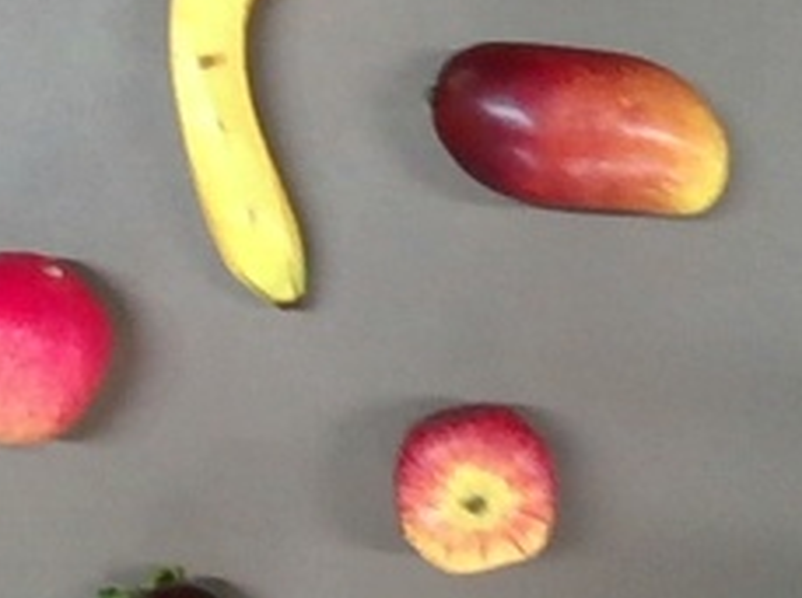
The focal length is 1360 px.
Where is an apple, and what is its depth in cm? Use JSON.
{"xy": [474, 491], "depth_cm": 53.1}
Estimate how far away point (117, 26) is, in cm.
59.6
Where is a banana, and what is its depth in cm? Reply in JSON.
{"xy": [229, 78], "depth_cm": 55.6}
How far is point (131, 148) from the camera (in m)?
0.599
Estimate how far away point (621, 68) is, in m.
0.539
